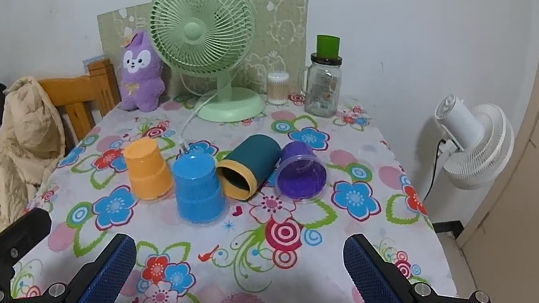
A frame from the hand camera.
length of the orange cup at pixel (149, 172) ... 9.0 cm
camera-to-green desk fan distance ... 37.7 cm
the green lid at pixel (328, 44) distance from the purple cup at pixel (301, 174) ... 30.4 cm
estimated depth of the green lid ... 45.9 cm
